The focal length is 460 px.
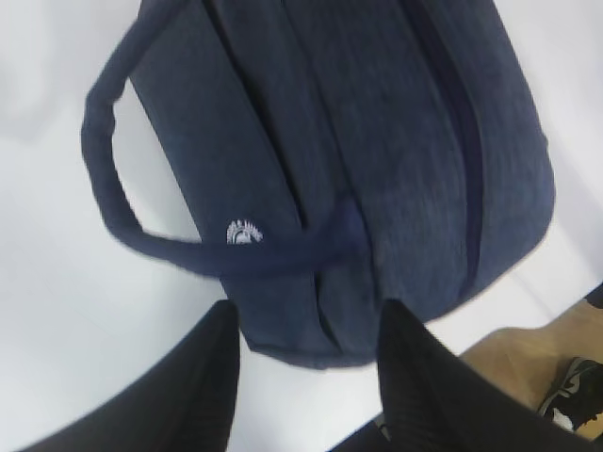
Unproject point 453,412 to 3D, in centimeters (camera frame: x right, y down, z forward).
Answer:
(2.3, 3.1, 7.1)

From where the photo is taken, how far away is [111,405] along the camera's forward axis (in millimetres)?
75

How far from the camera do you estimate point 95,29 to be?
30.5cm

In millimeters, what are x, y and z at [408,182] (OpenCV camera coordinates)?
(41, -11, 177)

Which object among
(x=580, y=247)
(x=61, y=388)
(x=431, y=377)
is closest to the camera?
(x=431, y=377)

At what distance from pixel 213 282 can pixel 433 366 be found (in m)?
0.246

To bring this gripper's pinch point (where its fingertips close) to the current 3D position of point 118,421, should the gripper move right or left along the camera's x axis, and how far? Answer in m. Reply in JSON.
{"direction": "left", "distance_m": 0.029}

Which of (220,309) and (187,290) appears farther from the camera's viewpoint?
(187,290)

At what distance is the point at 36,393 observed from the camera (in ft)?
0.891

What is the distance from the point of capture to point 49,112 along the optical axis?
0.290 meters

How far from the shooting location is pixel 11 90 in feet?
0.932

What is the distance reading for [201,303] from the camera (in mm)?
311

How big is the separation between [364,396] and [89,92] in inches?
11.24

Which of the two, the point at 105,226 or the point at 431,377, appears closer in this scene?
the point at 431,377

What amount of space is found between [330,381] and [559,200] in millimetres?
282

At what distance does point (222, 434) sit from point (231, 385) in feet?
0.035

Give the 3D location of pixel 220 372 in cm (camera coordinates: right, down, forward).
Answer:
(-1.7, 3.4, 9.8)

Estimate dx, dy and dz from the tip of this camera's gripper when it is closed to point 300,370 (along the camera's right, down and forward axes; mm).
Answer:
(-3, 83, 211)

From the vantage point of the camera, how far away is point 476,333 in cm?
39.3

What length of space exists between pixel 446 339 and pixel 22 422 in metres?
0.302

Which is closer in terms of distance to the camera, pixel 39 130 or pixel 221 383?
pixel 221 383

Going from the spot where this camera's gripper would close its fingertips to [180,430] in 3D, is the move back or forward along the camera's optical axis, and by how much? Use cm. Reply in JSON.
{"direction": "back", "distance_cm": 5.0}

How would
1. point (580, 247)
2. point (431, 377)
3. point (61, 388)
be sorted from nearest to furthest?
point (431, 377)
point (61, 388)
point (580, 247)

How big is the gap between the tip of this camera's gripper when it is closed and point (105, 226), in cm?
20.6

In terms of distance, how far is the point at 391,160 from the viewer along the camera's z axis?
0.575ft

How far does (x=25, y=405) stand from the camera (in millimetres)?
269

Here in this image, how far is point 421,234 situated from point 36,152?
23.7 centimetres
